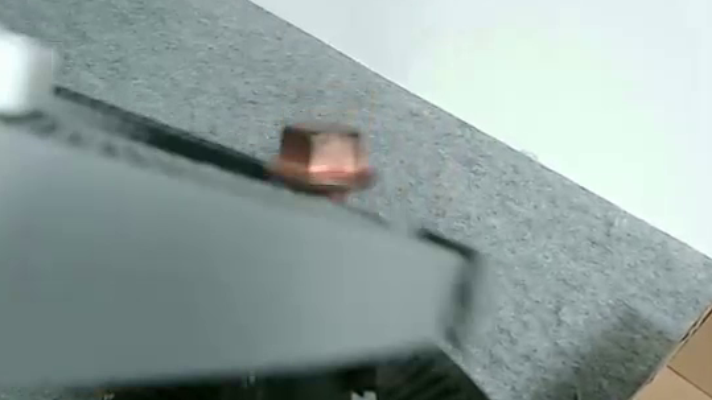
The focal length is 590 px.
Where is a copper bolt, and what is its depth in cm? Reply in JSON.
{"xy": [321, 157], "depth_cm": 10.2}
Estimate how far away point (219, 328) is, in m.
0.07
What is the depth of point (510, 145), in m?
0.50
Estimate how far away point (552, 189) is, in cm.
45.2
